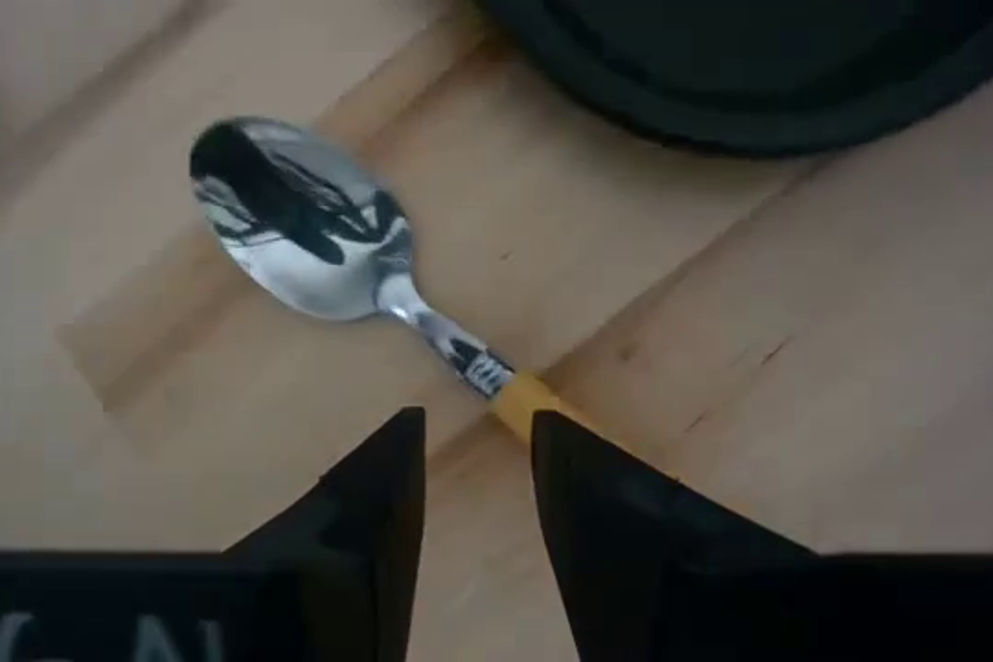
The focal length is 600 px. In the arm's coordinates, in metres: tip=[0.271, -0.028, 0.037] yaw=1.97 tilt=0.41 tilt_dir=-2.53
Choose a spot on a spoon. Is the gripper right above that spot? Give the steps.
Spoon: at (335, 258)
Going straight down, the gripper lands at: (488, 417)
Error right in the image ≈ -0.041 m
Error up in the image ≈ 0.043 m
Image right, in the arm's axes = (cos(yaw), sin(yaw)) = (cos(1.97), sin(1.97)) = (-0.389, 0.921)
Image up, in the arm's axes = (-sin(yaw), cos(yaw)) = (-0.921, -0.389)
Move = error right × image right + error up × image up = -0.041 × (-0.389, 0.921) + 0.043 × (-0.921, -0.389) = (-0.024, -0.054) m
Target = tip + move = (0.271, -0.028) + (-0.024, -0.054) = (0.247, -0.082) m
Distance to move = √((-0.024)² + (-0.054)²) = 0.059 m
Lined up (within 0.02 m)? 0.059 ≥ 0.02, so no
